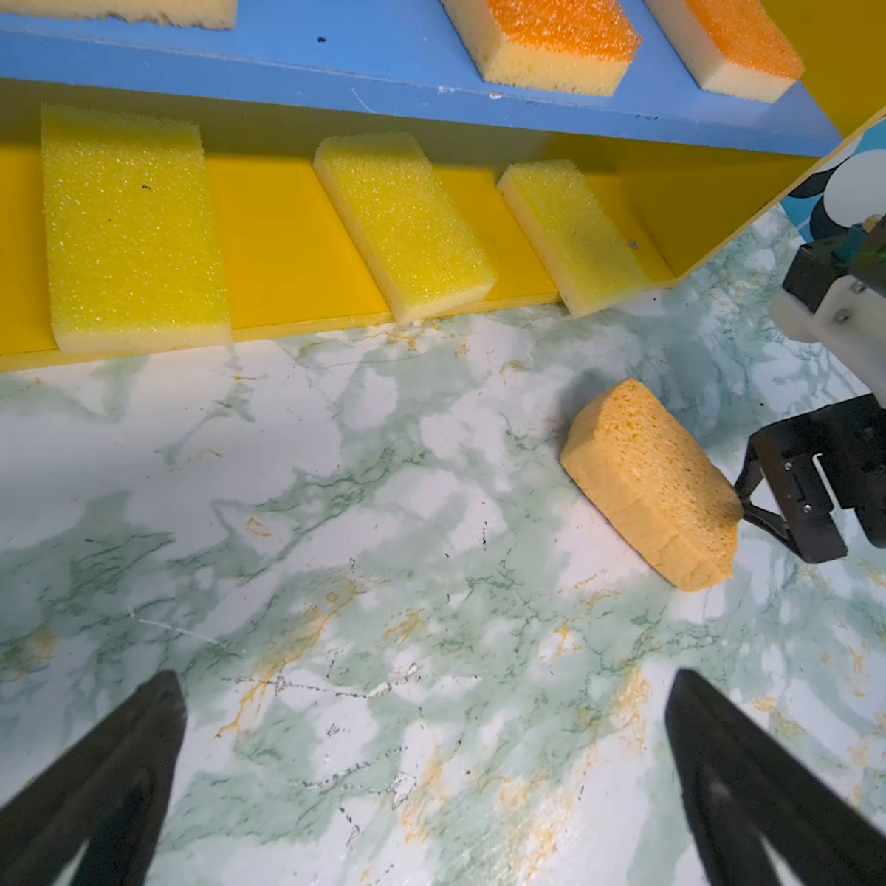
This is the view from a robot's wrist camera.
Operator: Which is nearer the gripper, the orange rectangular foam sponge seen at column 537, row 44 or the yellow sponge seen at column 414, row 238?
Robot: The orange rectangular foam sponge.
